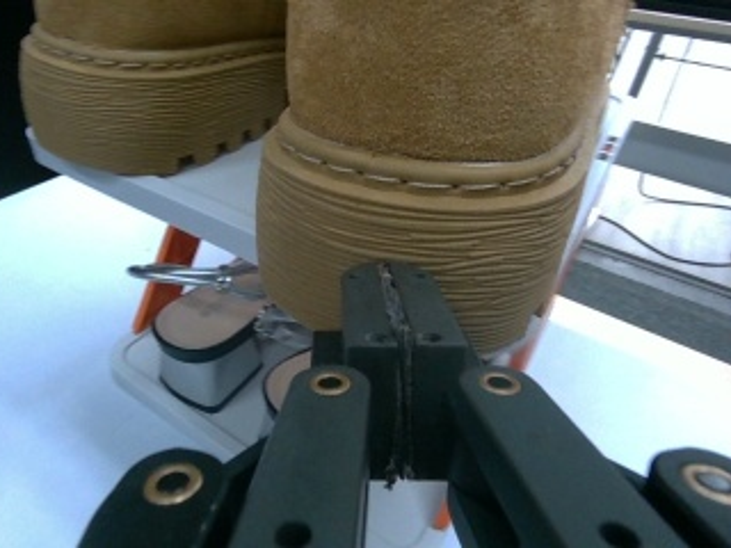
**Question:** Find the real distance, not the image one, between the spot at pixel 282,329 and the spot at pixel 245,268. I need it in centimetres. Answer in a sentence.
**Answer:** The 3D distance between the spot at pixel 282,329 and the spot at pixel 245,268 comes to 5.1 cm.

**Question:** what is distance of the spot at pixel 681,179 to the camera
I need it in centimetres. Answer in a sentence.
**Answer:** The spot at pixel 681,179 appears at a camera distance of 149.6 cm.

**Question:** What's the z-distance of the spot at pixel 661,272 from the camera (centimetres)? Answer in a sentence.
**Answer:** Seen from the camera, the spot at pixel 661,272 lies at a depth of 158.7 cm.

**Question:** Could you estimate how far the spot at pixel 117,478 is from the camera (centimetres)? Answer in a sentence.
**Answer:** The spot at pixel 117,478 has a depth from the camera of 27.0 cm.

